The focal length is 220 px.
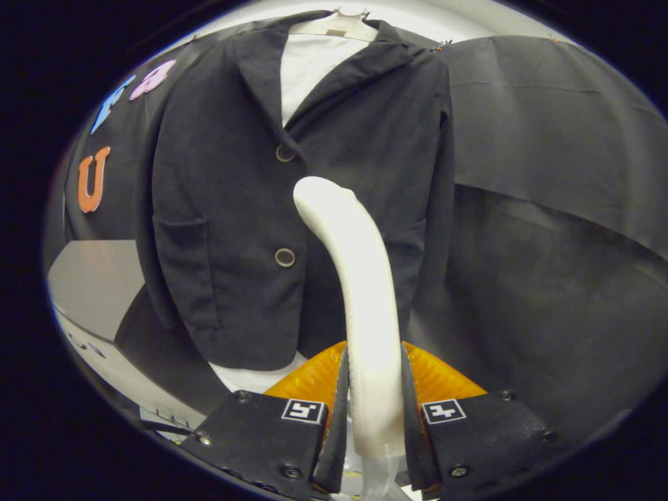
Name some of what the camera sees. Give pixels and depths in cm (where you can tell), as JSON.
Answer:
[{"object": "black jacket", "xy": [241, 209], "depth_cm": 20.4}, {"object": "white shirt", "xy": [307, 66]}, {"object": "hanger", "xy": [339, 24]}]

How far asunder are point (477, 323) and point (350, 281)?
49.3 cm

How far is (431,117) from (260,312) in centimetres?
33.6

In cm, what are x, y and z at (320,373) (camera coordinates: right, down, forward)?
(-1.0, 6.9, 9.5)

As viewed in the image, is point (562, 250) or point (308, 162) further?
point (562, 250)

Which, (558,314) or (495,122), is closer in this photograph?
(558,314)

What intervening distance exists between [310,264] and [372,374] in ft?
0.53

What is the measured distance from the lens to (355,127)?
0.647 feet

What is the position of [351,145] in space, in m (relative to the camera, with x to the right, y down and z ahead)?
(0.013, -0.122, 0.205)

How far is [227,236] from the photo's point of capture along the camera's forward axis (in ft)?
0.69

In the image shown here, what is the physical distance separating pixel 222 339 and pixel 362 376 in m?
0.22

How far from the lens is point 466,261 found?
1.539ft

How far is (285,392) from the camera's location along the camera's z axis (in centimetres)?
7.7

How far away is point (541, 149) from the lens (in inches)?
9.59

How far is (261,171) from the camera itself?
194 mm

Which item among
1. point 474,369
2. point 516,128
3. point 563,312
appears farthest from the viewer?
point 474,369

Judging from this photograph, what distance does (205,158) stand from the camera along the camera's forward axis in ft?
0.58

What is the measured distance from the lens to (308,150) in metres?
0.20
